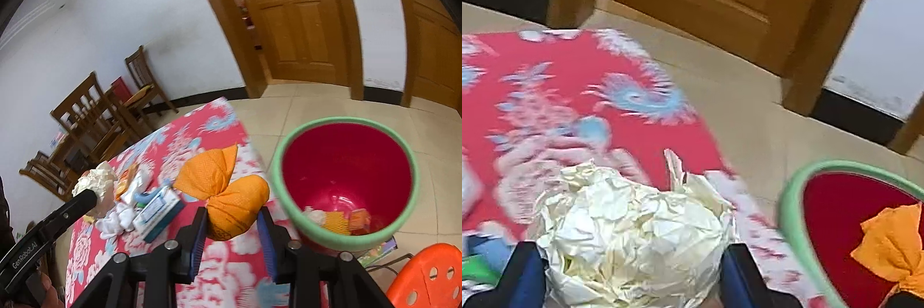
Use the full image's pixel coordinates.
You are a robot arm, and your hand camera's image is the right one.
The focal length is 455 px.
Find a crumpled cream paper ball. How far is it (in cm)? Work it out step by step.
Position in the image: (634, 251)
Edge pixels: (548, 261), (737, 233)
Size in pixels = sqrt((737 - 548)^2 + (261 - 233)^2) = 191 px
Physical size ≈ 5.4 cm
Depth = focal length * physical size / size in pixels = 455 * 5.4 / 191 = 12.9 cm
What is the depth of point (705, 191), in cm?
13.6
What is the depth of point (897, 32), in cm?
127.6
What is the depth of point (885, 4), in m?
1.230
